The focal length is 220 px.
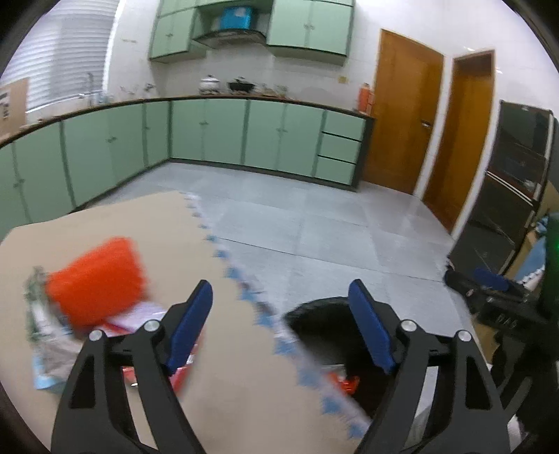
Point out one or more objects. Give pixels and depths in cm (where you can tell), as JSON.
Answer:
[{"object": "orange packet", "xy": [96, 279]}, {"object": "tan table", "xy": [115, 224], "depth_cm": 28.9}, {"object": "dark cabinet", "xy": [514, 182]}]

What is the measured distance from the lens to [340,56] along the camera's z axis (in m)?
1.521

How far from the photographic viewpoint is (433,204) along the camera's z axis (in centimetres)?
221.4

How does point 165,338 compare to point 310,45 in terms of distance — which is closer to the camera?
point 165,338

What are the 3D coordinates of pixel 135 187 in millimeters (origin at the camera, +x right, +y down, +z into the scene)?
(-1310, -367, 1572)

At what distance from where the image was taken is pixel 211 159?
7.089 ft

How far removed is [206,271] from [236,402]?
0.154 metres

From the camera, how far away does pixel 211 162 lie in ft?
7.158

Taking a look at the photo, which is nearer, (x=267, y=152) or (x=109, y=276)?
(x=109, y=276)

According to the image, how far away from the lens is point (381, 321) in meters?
0.076

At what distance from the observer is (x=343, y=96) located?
206.0 cm

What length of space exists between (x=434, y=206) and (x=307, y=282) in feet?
7.176

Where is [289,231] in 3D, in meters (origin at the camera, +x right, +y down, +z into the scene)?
(0.046, 0.018, 1.295)

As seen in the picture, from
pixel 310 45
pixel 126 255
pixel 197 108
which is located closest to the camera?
pixel 126 255

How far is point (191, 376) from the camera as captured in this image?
0.137 meters

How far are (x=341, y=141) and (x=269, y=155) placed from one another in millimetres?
707

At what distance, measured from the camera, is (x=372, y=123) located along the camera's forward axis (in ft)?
5.535

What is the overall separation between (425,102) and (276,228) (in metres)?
2.436
